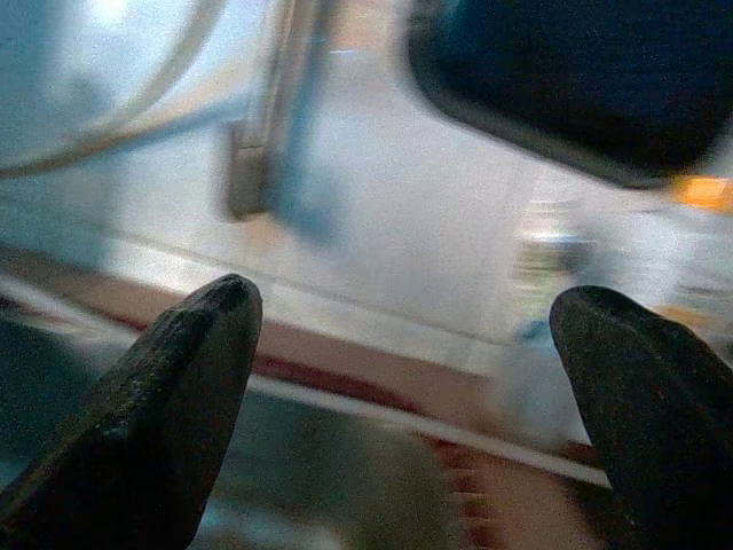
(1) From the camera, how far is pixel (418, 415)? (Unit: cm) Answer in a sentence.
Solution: The distance between the lens and pixel (418, 415) is 35.2 cm.
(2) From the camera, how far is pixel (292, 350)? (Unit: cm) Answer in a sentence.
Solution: The distance between the lens and pixel (292, 350) is 39.7 cm.
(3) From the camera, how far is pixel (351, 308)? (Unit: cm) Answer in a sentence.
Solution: The distance between the lens and pixel (351, 308) is 43.4 cm.
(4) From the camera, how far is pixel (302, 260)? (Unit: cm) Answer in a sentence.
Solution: The distance between the lens and pixel (302, 260) is 42.0 cm.
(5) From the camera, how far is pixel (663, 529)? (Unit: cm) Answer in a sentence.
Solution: The distance between the lens and pixel (663, 529) is 6.7 cm.
